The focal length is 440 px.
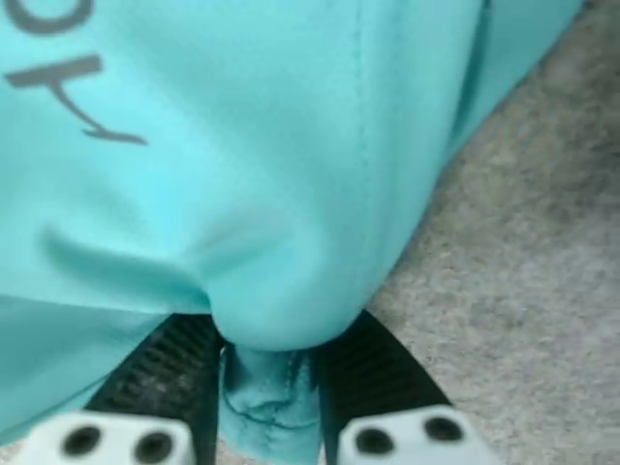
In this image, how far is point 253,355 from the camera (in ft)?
0.368

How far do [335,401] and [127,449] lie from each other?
0.125 ft

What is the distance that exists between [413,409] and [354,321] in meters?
0.030

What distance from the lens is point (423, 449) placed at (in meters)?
0.073

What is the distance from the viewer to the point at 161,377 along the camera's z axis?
90 millimetres

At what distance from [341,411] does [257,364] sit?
34 mm

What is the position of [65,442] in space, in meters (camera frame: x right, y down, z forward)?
(-0.040, 0.036, 0.073)

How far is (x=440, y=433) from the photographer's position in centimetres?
7.8

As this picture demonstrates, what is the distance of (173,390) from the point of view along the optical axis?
0.087 meters

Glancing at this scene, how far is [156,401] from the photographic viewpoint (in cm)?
8.4

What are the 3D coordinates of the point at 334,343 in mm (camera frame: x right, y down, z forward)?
(7, 27, 104)

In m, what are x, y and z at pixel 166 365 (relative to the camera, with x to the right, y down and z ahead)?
(-0.029, 0.029, 0.093)

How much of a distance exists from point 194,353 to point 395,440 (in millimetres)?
47

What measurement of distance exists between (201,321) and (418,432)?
0.186 feet

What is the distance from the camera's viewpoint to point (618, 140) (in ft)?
0.343

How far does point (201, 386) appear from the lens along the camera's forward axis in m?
0.089

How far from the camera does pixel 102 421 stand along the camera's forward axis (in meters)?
0.076
